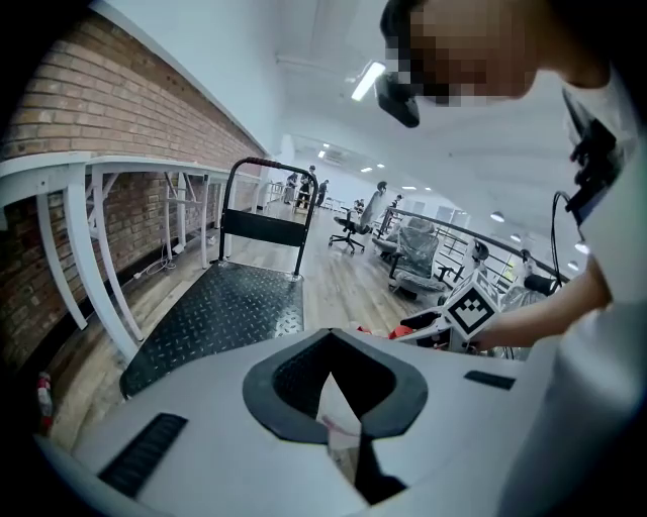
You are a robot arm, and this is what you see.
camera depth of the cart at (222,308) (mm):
594
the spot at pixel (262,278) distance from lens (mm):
882
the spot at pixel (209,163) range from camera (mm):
1338
